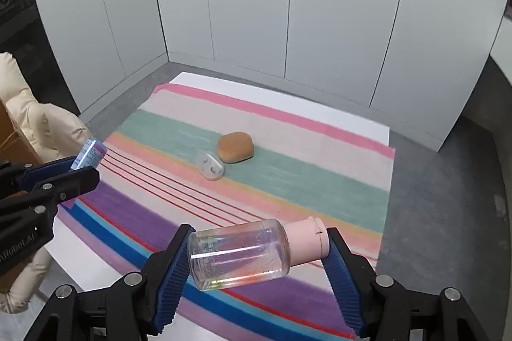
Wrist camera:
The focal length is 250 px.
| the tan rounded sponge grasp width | 6 centimeters. |
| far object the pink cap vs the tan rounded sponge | The tan rounded sponge. |
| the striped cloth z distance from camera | 42 centimeters. |
